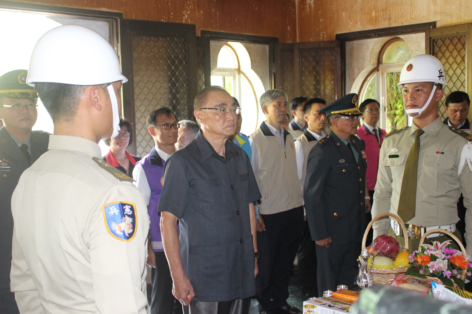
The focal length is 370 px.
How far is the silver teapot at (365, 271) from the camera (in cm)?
163.3
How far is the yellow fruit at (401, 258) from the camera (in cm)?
164.9
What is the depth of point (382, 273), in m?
1.607
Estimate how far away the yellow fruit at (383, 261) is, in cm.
162.7
